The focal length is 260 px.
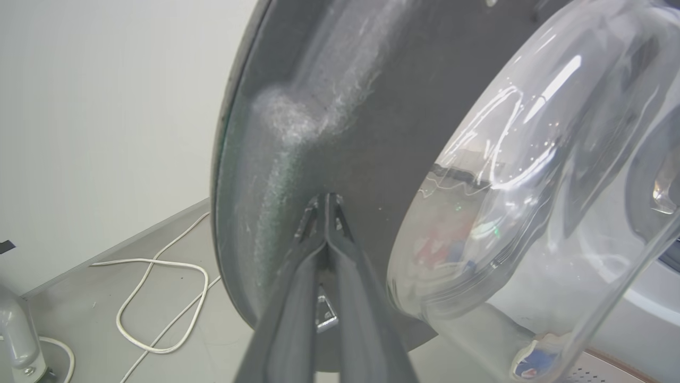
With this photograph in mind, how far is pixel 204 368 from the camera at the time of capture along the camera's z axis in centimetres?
52.2

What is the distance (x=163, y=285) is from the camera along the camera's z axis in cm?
66.6

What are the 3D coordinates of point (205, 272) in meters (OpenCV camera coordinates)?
(-0.349, 0.234, 0.690)

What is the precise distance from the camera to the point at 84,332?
0.550 metres

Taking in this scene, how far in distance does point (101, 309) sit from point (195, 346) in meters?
0.260

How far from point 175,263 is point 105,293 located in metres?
0.166

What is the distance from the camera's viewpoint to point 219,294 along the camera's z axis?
654mm

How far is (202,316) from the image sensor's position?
610 millimetres

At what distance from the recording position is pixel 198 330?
584 millimetres

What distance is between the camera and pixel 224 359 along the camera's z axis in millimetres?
536

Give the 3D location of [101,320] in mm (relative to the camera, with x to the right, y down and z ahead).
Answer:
(-538, 312, 573)

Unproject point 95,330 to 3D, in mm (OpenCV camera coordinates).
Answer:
(-536, 326, 554)

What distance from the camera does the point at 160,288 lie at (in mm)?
659

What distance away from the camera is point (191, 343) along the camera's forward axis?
1.837ft

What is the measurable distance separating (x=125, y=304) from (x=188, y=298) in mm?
138

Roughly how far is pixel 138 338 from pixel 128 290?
0.443ft
